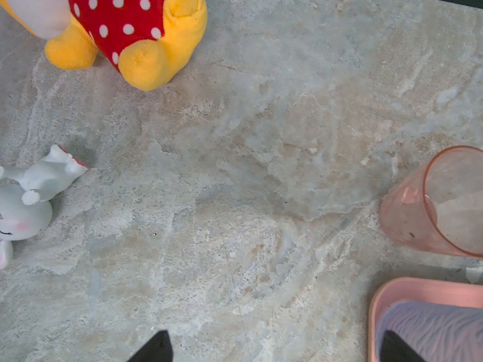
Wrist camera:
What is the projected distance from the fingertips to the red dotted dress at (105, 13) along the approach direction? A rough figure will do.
That'd be 18 cm.
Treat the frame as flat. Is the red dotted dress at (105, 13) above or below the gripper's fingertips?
The red dotted dress at (105, 13) appears above the gripper's fingertips in the frame.
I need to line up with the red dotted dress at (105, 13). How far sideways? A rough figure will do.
13 cm left to line up with the red dotted dress at (105, 13).
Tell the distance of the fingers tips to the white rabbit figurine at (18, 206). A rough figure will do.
Roughly 22 cm.
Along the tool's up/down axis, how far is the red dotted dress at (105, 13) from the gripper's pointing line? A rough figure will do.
I'd say 12 cm up.
